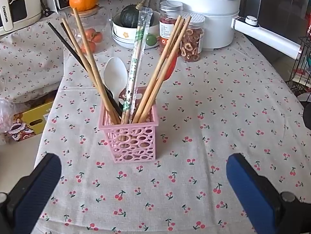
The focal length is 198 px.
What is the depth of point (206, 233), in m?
0.22
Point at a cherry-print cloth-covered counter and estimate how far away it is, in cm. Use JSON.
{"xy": [152, 219], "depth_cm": 24.2}
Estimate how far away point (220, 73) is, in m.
0.47
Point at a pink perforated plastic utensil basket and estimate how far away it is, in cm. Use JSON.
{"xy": [131, 137], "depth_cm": 26.9}
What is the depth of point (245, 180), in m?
0.08
